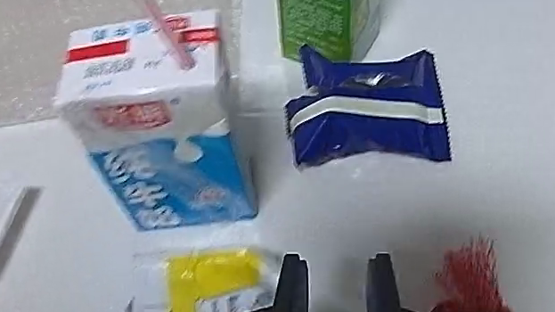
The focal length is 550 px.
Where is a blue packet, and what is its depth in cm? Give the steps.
Position in the image: (356, 107)
Edges: (286, 106), (443, 100)
Size in pixels = √((443 - 286)² + (106 - 100)²) = 157 px
True size ≈ 8.7 cm
Depth = focal length × true size / size in pixels = 550 × 8.7 / 157 = 30.5 cm
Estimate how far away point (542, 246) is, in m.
0.26
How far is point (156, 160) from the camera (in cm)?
22.1
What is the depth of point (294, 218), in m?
0.28
